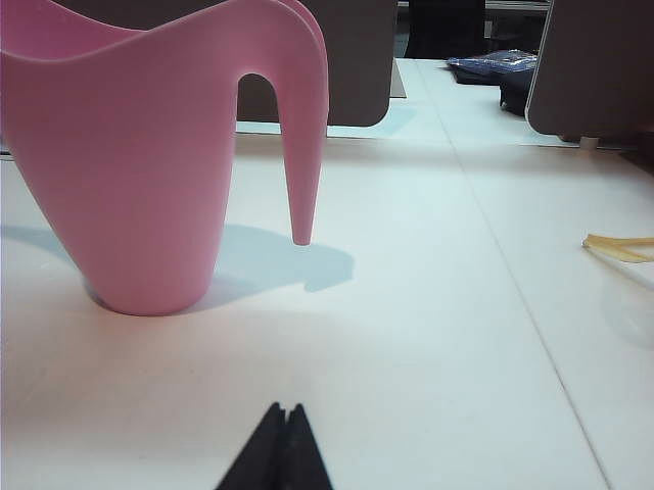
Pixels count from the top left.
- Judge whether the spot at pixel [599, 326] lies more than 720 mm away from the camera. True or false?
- false
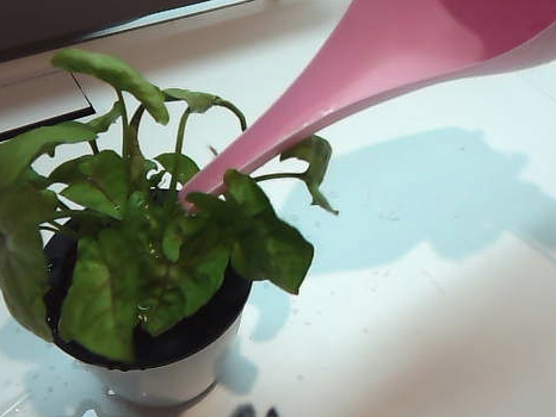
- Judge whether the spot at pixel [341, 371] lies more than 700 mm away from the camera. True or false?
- false
